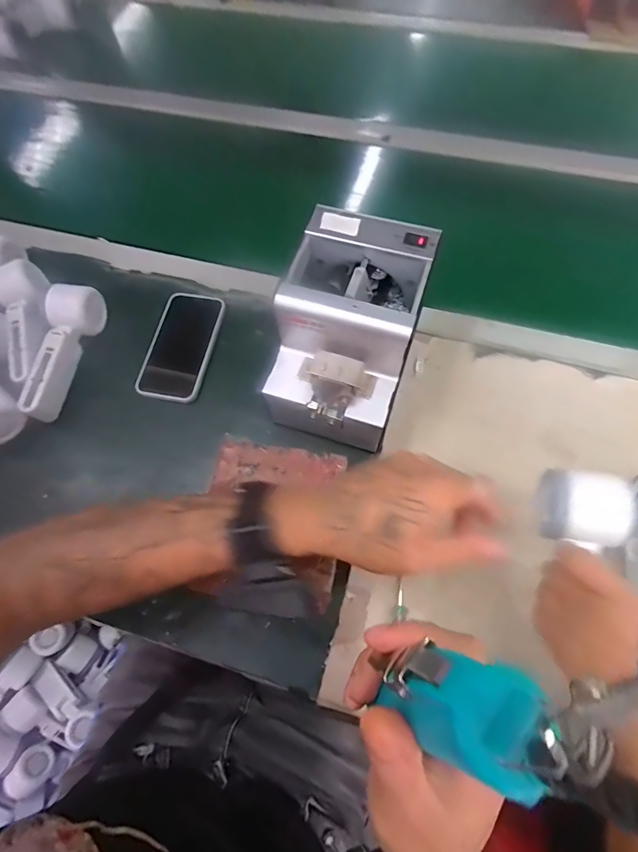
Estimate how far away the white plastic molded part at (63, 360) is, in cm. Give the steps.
Edge pixels: (81, 285), (45, 423)
Real size parallel to the image plane ≈ 16.5 cm
Size in the image = sqrt((81 - 45)^2 + (423 - 285)^2) = 143 px
Focal length ≈ 410 px
Distance from the camera = focal length * real size / size in the image = 410 * 16.5 / 143 = 47.3 cm
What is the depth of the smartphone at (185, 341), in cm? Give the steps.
Edge pixels: (197, 294), (163, 399)
Real size parallel to the image plane ≈ 13.5 cm
Size in the image = sqrt((197 - 163)^2 + (399 - 294)^2) = 110 px
Distance from the camera = focal length * real size / size in the image = 410 * 13.5 / 110 = 50.3 cm
